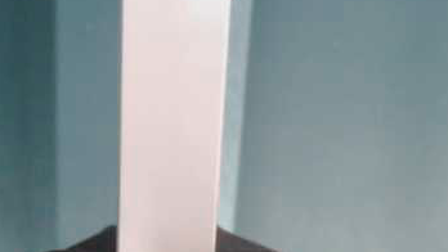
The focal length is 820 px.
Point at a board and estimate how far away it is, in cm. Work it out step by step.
Position in the image: (173, 91)
Opposite edges: (120, 188), (219, 191)
Apparent span = √((219 − 120)² + (191 − 188)²) = 99 px
Actual span ≈ 1.5 cm
Distance = focal length × actual span / apparent span = 820 × 1.5 / 99 = 12.4 cm
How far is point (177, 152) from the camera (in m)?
0.12
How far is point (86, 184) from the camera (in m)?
0.29
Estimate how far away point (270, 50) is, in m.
0.27
